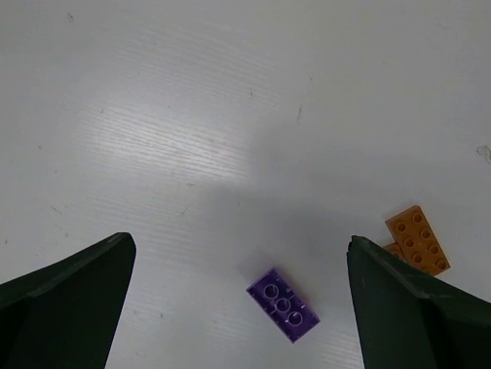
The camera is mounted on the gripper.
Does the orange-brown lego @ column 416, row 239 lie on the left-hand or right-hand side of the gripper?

right

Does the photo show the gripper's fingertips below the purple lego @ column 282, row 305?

no

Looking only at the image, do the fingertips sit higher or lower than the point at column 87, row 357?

higher

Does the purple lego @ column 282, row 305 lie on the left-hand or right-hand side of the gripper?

right

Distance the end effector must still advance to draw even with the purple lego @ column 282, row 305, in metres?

0.060 m

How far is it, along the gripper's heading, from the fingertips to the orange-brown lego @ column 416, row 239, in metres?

0.106 m

